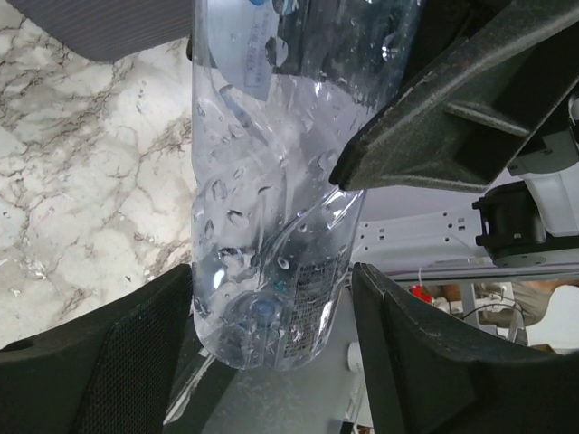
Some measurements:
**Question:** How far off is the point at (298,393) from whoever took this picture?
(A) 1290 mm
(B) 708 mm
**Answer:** B

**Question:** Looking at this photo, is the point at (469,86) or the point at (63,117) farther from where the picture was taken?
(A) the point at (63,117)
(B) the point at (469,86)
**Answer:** A

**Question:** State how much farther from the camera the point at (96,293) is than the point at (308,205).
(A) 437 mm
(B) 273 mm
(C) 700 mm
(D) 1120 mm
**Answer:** B

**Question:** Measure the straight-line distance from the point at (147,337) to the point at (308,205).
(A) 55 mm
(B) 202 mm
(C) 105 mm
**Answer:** A

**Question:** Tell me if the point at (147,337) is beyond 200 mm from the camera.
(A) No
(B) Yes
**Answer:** A

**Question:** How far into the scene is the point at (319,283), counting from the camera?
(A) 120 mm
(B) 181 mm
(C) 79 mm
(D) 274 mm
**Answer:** A

